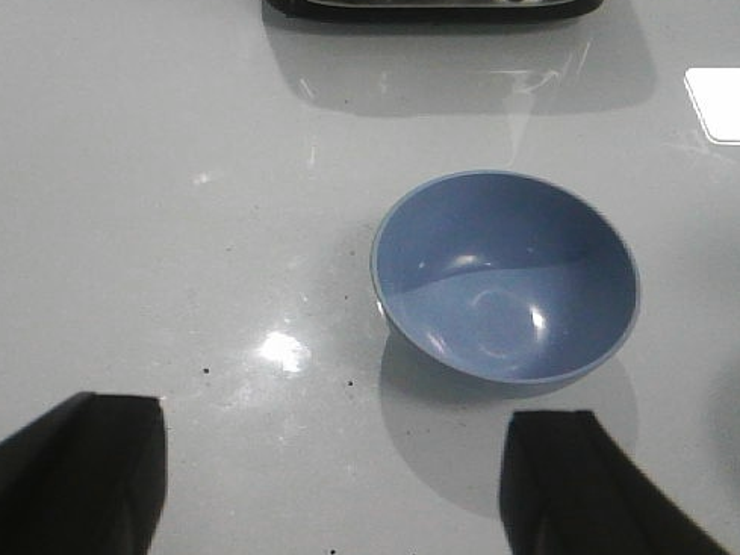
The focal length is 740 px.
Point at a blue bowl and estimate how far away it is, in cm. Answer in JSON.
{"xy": [501, 274], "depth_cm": 43.4}
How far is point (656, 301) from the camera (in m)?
0.43
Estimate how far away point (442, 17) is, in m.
0.56
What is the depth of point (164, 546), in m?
0.35
